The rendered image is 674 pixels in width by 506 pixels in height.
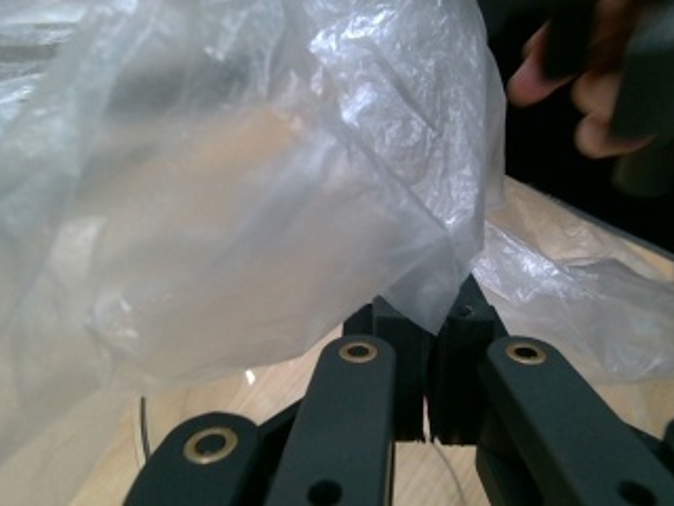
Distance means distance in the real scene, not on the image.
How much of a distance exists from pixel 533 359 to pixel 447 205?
0.114 feet

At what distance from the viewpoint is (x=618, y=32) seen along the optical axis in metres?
0.159

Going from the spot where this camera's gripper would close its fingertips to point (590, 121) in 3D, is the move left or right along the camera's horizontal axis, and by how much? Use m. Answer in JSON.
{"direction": "right", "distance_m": 0.091}

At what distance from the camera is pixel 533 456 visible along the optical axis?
0.056 meters

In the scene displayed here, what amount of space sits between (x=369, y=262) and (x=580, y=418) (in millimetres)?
48

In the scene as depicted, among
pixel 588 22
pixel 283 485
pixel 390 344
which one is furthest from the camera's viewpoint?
pixel 588 22

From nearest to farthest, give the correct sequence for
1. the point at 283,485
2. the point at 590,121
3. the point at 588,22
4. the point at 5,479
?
1. the point at 283,485
2. the point at 588,22
3. the point at 590,121
4. the point at 5,479

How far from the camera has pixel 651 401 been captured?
332 millimetres

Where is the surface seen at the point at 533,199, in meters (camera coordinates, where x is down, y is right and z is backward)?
(-0.056, 0.204, -0.458)

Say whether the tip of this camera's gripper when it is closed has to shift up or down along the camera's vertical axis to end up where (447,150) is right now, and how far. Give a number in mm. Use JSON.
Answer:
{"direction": "up", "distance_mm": 29}

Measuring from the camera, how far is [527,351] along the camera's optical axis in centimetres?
7.3

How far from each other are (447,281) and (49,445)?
11.17 inches

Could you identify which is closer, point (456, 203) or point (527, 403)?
point (527, 403)

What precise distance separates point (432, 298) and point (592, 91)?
140mm

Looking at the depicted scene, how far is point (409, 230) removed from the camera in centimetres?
8.9

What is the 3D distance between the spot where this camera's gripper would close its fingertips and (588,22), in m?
0.119

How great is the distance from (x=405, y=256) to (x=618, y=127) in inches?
2.15

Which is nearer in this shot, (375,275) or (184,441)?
(184,441)

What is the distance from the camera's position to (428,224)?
0.088m

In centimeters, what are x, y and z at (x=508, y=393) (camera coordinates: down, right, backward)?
(2.0, 2.5, -6.4)

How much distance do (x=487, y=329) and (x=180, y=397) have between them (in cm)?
26.9

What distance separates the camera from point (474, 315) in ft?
0.261

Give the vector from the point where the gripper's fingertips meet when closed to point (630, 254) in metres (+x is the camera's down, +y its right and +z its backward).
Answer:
(-0.006, 0.284, -0.335)

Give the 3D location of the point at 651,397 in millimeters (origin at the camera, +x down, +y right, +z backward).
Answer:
(112, 245, -334)

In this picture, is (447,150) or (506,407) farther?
(447,150)

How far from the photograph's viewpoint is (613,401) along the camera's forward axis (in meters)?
0.327

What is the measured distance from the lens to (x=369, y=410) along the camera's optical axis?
2.37 inches
